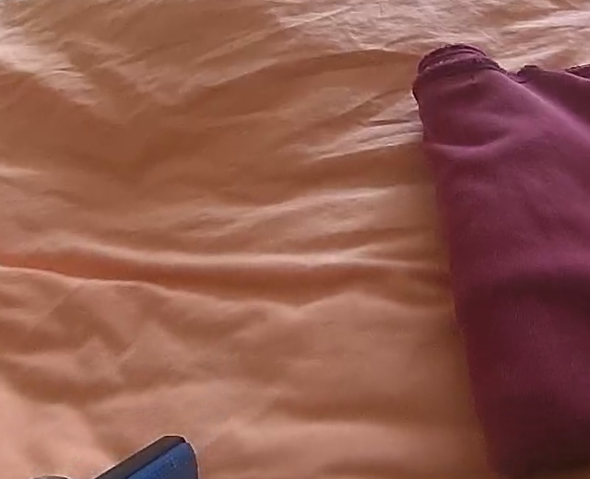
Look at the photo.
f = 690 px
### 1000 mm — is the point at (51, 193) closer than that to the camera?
yes

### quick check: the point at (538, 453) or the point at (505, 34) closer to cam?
the point at (538, 453)

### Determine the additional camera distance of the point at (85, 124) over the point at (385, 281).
~84 mm

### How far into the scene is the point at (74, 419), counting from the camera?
~360 mm

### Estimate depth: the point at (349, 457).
~326 mm

